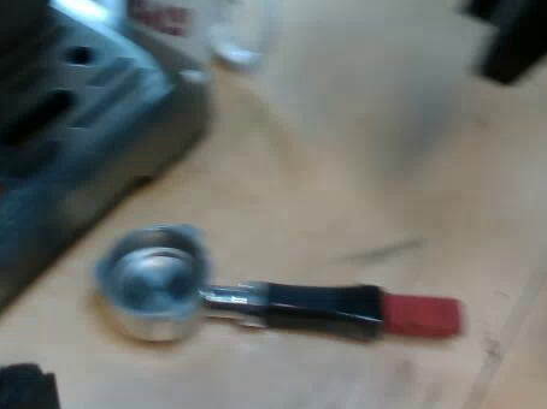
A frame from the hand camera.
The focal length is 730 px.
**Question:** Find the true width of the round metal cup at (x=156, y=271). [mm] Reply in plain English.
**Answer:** Measured across, the round metal cup at (x=156, y=271) comes to 57 millimetres.

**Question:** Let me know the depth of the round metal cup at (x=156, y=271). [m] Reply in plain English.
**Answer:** From the lens, the round metal cup at (x=156, y=271) is about 0.419 metres away.

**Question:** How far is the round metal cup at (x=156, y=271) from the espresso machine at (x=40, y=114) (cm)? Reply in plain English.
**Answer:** Straight-line distance, the round metal cup at (x=156, y=271) to the espresso machine at (x=40, y=114): 11.5 centimetres.

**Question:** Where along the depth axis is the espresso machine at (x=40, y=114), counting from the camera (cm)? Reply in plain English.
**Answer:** The z-distance from the camera to the espresso machine at (x=40, y=114) is 43.0 centimetres.

